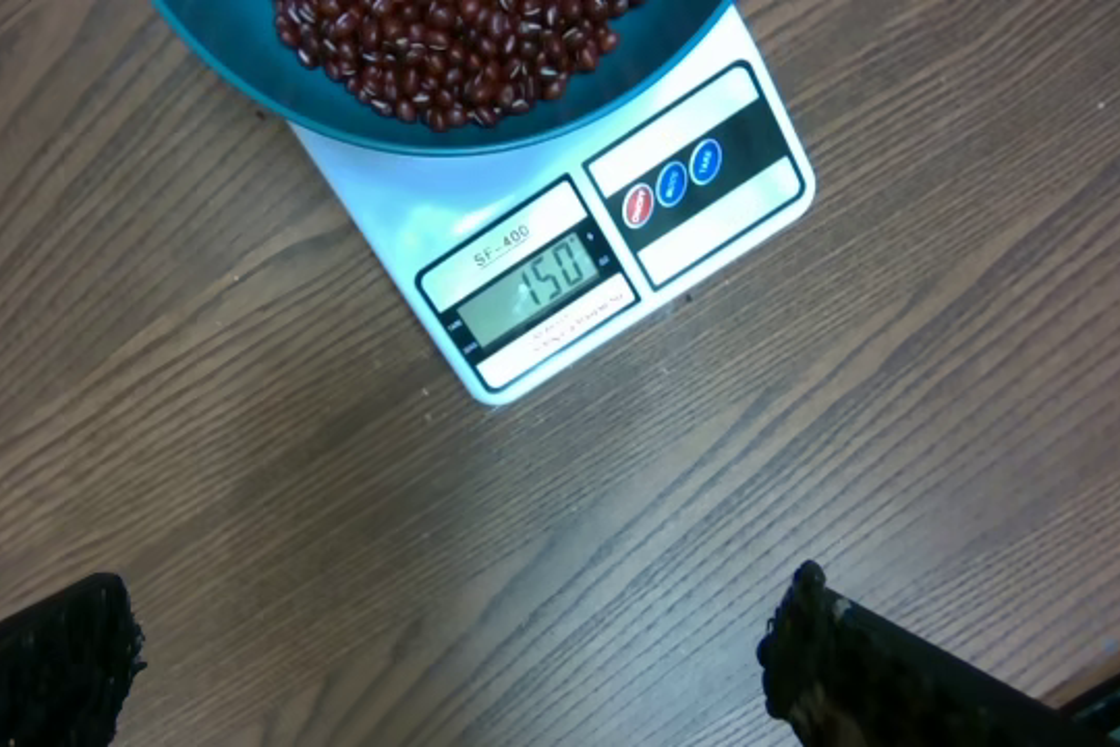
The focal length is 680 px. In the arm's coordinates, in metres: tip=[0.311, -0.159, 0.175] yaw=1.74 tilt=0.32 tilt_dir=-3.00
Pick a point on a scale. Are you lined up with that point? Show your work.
Scale: at (542, 239)
Going straight down, the gripper lands at: (458, 394)
Gap right in the image ≈ 0.030 m
Gap up in the image ≈ 0.062 m
Image right, in the arm's axes = (cos(yaw), sin(yaw)) = (cos(1.74), sin(1.74)) = (-0.168, 0.986)
Image up, in the arm's axes = (-sin(yaw), cos(yaw)) = (-0.986, -0.168)
Move = gap right × image right + gap up × image up = 0.030 × (-0.168, 0.986) + 0.062 × (-0.986, -0.168) = (-0.066, 0.019) m
New position = tip + move = (0.311, -0.159) + (-0.066, 0.019) = (0.245, -0.140) m
Distance to move = √((-0.066)² + 0.019²) = 0.069 m
Lined up (within 0.02 m)? 0.069 ≥ 0.02, so no
